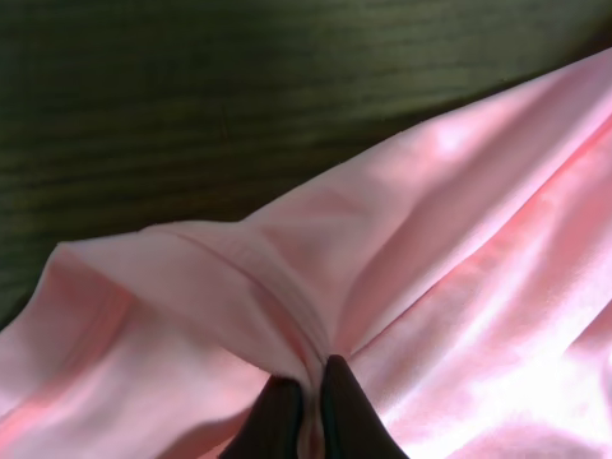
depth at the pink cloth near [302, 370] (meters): 0.084
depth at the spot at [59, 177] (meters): 0.104
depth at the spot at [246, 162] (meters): 0.116
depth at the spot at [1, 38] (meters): 0.099
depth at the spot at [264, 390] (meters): 0.075
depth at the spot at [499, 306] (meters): 0.126
